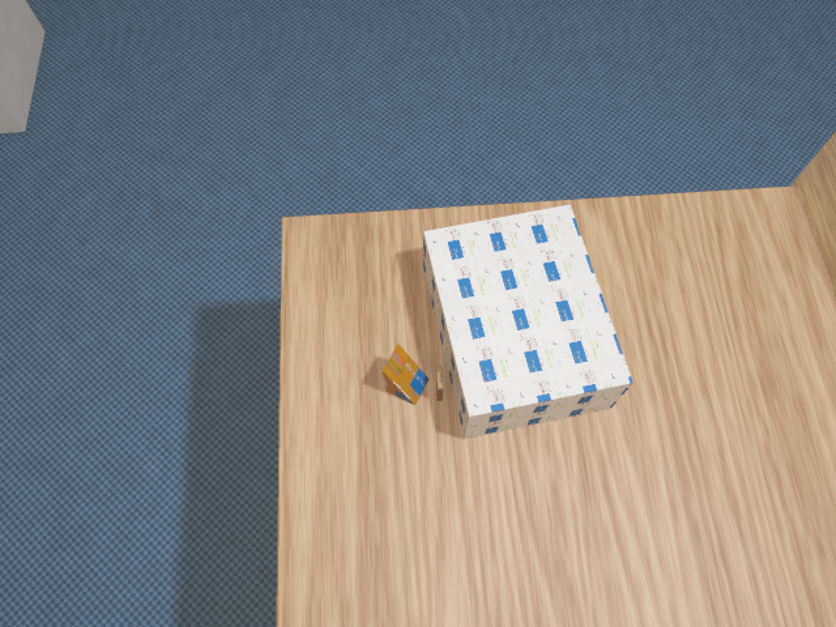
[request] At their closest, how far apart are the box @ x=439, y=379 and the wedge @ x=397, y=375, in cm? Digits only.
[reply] 0.9
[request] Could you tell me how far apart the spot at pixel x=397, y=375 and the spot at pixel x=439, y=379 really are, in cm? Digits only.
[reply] 5.2
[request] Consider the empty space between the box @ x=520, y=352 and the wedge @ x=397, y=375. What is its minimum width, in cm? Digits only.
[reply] 2.6
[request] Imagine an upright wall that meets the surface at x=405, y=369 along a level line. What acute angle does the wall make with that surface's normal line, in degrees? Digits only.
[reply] 61
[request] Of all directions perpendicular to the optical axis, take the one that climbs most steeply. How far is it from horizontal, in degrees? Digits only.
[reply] 24
